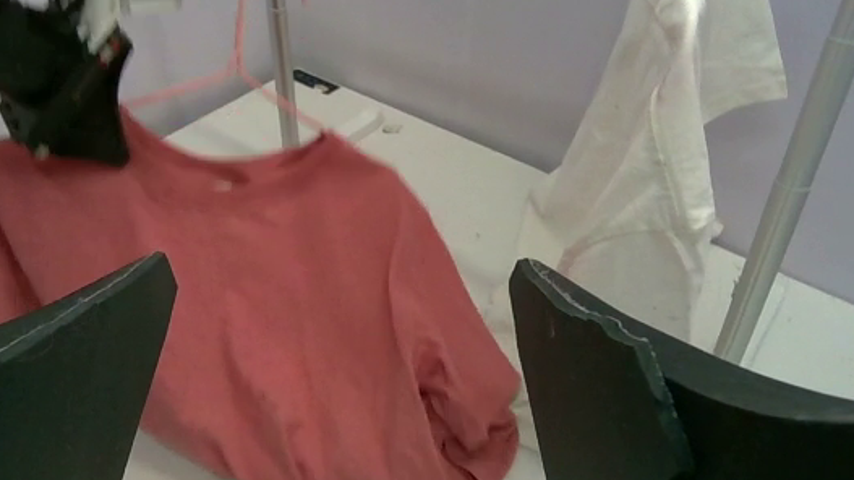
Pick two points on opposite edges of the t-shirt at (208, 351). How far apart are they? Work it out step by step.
Real size ≈ 25.5 cm
Edges: (199, 462), (225, 161)
Size in pixels = √((225 - 199)² + (462 - 161)²) = 302 px
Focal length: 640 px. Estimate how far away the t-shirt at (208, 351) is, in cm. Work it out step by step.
Distance from the camera = focal length × real size / size in pixels = 640 × 25.5 / 302 = 54.0 cm
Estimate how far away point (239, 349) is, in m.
0.55
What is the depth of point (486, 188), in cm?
86.9
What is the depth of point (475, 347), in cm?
58.2
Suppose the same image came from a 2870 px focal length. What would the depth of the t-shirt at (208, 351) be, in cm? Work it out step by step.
Distance from the camera = focal length × real size / size in pixels = 2870 × 25.5 / 302 = 242.3 cm
